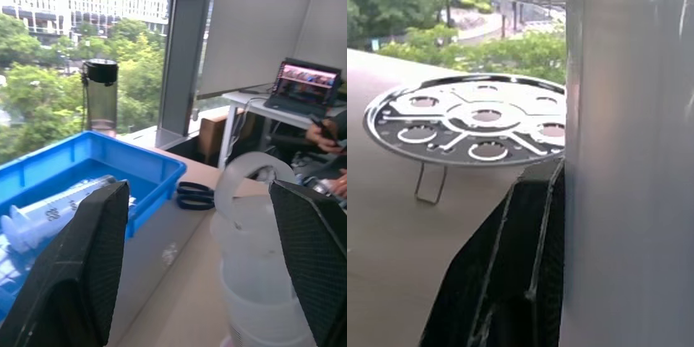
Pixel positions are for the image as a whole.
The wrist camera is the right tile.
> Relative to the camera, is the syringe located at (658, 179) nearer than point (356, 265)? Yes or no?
Yes.
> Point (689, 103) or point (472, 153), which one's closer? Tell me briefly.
Of point (472, 153) and point (689, 103), the camera is closer to point (689, 103).
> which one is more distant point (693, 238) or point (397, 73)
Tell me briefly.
Between point (693, 238) and point (397, 73), the one lying at greater depth is point (397, 73).
